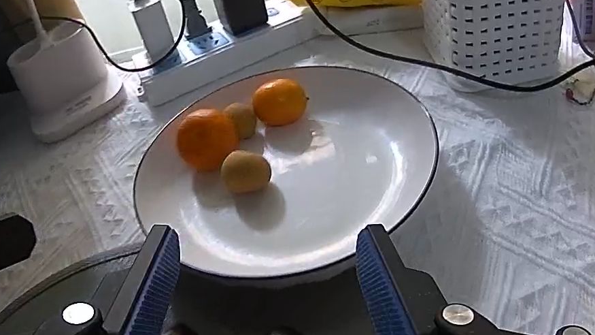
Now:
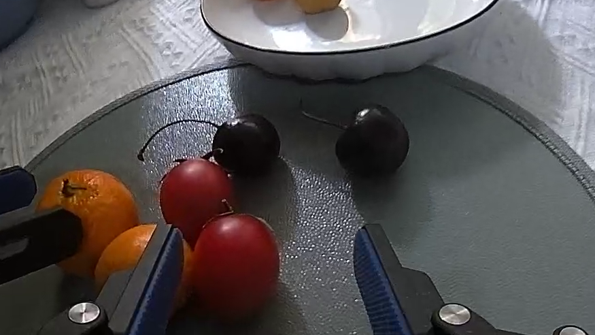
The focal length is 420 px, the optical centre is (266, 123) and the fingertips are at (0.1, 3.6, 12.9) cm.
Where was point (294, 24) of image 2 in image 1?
[225, 207]
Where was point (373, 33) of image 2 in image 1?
[300, 221]
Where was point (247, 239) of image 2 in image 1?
out of view
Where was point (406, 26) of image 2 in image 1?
[333, 213]
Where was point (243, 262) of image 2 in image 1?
out of view
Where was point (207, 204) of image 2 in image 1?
out of view
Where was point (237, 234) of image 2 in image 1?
out of view
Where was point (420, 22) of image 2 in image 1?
[348, 209]
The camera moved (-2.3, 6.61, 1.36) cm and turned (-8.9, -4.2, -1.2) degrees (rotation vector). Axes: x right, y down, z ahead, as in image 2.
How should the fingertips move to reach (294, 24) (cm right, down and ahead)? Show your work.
Same point in image 1: (225, 207)
Lens distortion: small
With the camera's turn undone = (225, 207) rotated by (8.9, 4.2, 1.2) degrees = (255, 140)
Disparity in y = 140 - 24 = 116 px
Pixels from centre = 140 - 123 = 17 px
Depth = (focal length × move down - pixels from centre × move ahead) / disparity = (420 × 6.61 - 17 × 1.36) / 116 = (2776.2 - 23.12) / 116 = 2753.08 / 116 = 23.7 cm
Right of the camera = (x - centre x) × depth / focal length = (294 - 266) × 23.7 / 420 = 1.6 cm
Down from the camera = (y - centre y) × depth / focal length = (24 - 123) × 23.7 / 420 = -5.6 cm
From the fingertips = (right, down, depth) - fingertips = (1.6, -5.6, 23.7) - (0.1, 3.6, 12.9) = (1.5, -9.2, 10.8) cm
If I closed now, would that point be between the fingertips? no
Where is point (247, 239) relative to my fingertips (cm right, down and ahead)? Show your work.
Same point in image 1: out of view, so can't triangulate
Estimated depth ≈ 12.5 cm
Right of the camera ≈ -0.6 cm
Down from the camera ≈ 3.6 cm
From the fingertips = (right, down, depth) - fingertips = (-0.6, 3.6, 12.5) - (0.1, 3.6, 12.9) = (-0.7, 0.0, -0.4) cm
If I closed now, would that point be between the fingertips? yes
